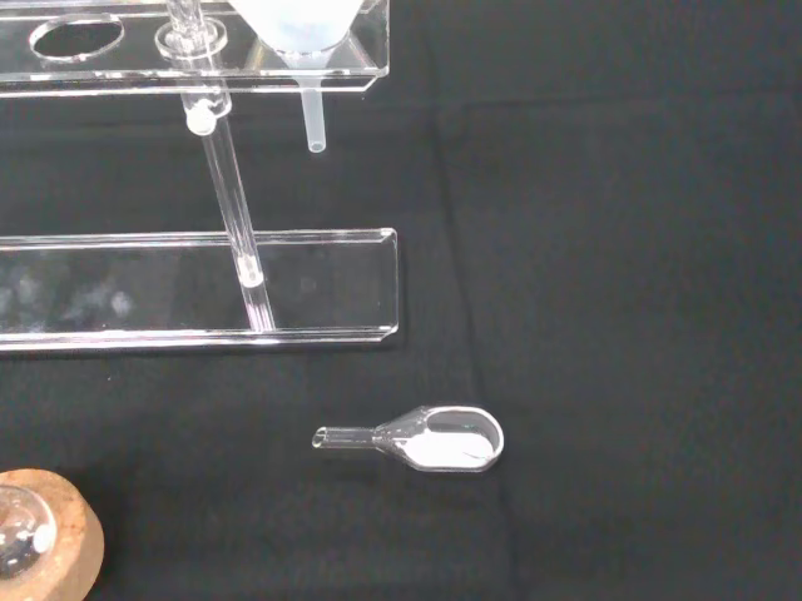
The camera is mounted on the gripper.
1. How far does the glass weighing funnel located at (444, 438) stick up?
0.018 m.
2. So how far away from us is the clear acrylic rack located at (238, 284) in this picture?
0.521 m.
